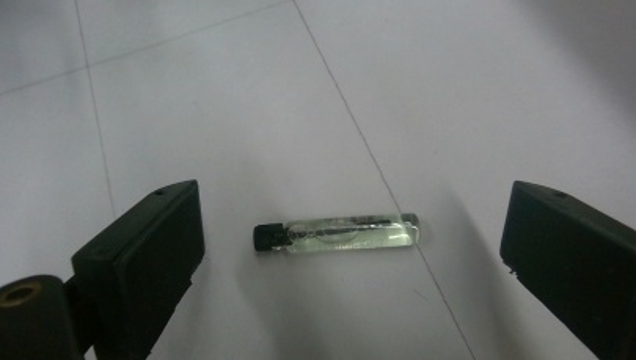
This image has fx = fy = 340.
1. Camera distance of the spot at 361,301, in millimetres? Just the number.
108
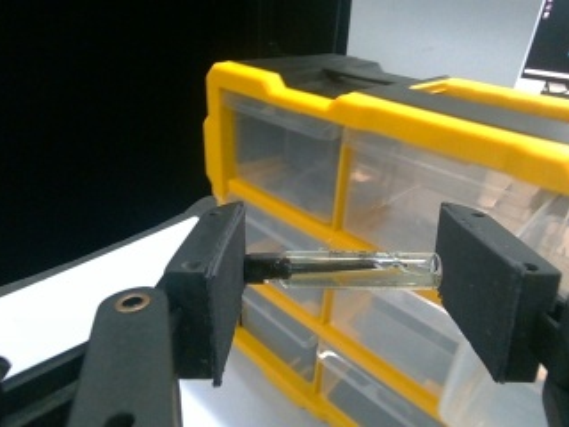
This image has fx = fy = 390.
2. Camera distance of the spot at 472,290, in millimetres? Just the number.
81
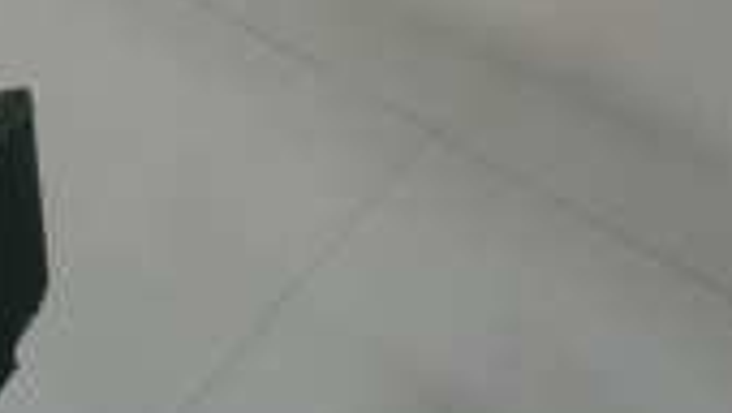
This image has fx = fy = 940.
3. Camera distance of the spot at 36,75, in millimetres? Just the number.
202
